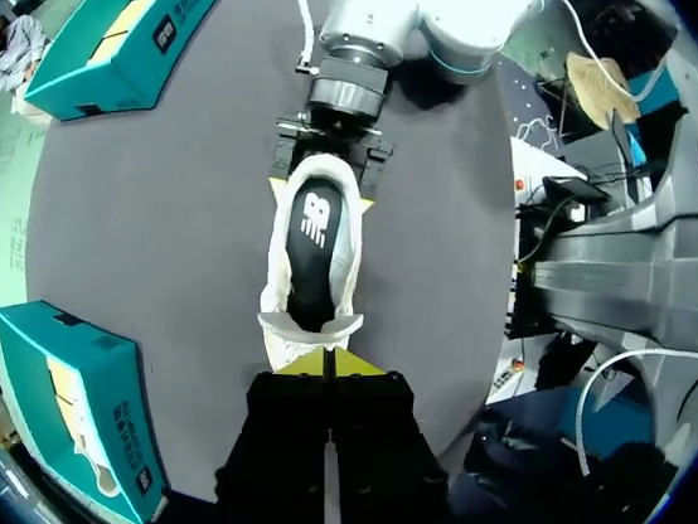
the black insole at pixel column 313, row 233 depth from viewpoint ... 302 millimeters
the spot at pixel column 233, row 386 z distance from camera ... 329 millimeters
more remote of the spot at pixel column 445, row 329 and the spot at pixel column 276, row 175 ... The spot at pixel column 445, row 329
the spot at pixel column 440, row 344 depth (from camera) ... 379 millimeters
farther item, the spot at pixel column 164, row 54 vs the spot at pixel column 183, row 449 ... The spot at pixel column 183, row 449
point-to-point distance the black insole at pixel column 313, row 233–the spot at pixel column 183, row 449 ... 440 millimeters
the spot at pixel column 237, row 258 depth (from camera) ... 327 millimeters
